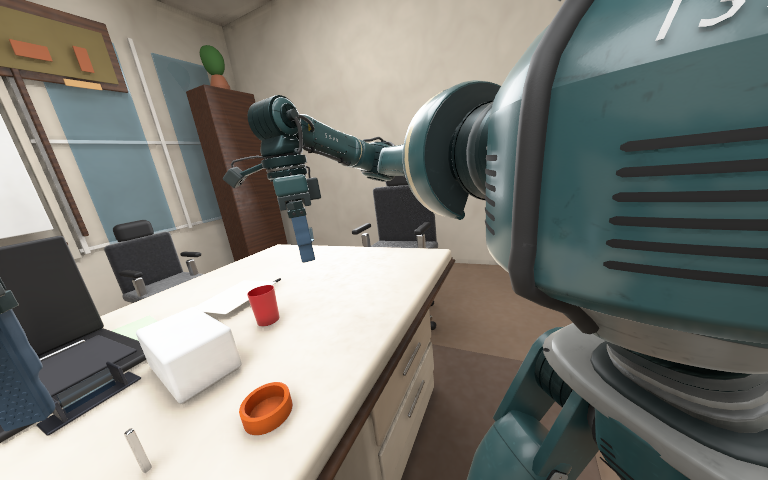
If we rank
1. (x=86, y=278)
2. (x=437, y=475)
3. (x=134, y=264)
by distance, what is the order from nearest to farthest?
(x=437, y=475) → (x=134, y=264) → (x=86, y=278)

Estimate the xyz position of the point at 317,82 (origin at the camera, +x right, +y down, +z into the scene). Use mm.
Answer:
(-745, -1766, 3044)

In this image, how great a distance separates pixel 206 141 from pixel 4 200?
1.479 m

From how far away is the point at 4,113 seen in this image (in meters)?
1.959

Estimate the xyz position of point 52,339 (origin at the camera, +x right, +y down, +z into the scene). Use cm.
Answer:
(-88.0, 26.4, 72.1)

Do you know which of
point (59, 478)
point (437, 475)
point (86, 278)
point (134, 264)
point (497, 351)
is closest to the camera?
point (59, 478)

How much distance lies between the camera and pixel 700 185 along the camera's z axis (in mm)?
116

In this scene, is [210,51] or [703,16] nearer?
[703,16]

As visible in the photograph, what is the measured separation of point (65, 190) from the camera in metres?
2.167

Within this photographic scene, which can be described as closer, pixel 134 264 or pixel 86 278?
pixel 134 264

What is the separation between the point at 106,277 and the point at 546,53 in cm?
350.3

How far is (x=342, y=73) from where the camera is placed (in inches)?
113.76

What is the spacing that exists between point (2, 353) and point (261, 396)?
396mm

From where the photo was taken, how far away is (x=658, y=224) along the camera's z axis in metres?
0.127

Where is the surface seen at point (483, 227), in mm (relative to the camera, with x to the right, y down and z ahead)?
(1002, -126, 2735)

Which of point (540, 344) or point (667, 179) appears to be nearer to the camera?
point (667, 179)

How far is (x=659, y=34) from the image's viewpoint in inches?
4.57

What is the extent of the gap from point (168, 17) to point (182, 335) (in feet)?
12.797

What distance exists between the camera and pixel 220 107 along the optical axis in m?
2.835

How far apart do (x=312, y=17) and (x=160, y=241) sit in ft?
8.700

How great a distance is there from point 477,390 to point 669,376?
125.0cm

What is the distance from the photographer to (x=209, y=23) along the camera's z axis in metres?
3.239

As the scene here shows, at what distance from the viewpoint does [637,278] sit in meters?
0.137
